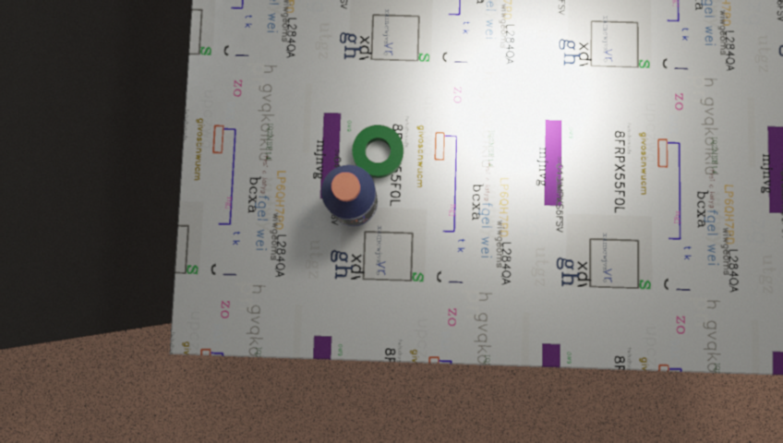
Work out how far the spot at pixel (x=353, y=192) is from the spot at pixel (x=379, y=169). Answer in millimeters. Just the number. 131
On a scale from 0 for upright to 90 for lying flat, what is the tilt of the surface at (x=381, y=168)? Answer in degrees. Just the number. 90
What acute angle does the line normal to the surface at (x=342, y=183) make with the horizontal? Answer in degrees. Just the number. 90
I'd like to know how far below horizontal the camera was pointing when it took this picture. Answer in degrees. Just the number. 84
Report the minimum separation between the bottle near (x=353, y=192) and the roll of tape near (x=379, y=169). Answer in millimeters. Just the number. 8
